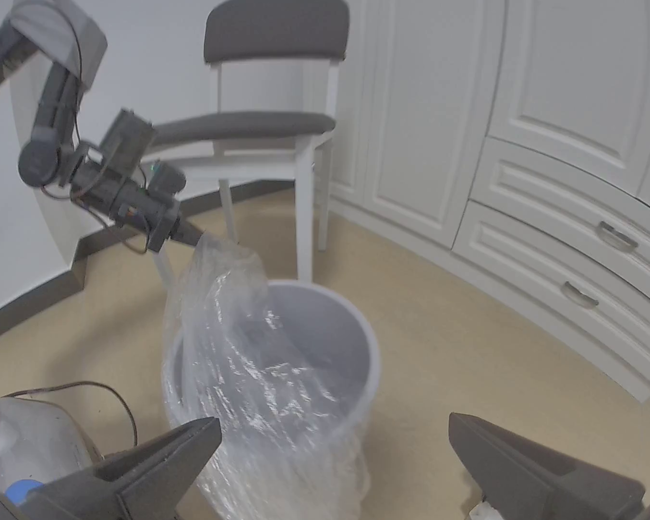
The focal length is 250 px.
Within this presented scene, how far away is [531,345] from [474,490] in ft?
1.435

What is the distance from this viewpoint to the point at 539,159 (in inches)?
18.45

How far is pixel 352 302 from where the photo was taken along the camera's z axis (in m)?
0.661

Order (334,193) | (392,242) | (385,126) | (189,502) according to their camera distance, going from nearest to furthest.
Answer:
(189,502) → (385,126) → (392,242) → (334,193)

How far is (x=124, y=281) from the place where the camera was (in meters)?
0.710

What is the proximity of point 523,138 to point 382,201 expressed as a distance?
0.516 metres

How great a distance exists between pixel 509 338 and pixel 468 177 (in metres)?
0.459

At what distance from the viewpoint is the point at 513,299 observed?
634 mm

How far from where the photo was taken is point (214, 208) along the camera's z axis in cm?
119.4

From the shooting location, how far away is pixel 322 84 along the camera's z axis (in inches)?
36.06

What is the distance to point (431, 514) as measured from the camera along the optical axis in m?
0.240

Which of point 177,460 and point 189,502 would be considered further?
point 189,502

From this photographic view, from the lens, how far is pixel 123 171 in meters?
0.237

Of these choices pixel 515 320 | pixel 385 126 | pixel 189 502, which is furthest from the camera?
pixel 385 126

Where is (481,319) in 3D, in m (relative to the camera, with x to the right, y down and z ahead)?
(0.443, 0.155, 0.613)

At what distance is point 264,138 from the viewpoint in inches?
13.37

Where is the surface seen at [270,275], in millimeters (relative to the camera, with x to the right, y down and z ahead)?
(-164, 46, 747)

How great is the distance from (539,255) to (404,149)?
1.689ft

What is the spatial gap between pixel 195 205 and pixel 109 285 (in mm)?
559

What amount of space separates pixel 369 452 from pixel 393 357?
213 mm

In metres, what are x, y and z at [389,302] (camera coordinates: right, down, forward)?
(0.177, 0.114, 0.665)

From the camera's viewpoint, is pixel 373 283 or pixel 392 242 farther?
pixel 392 242

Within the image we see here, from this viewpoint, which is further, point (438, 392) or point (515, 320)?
point (515, 320)
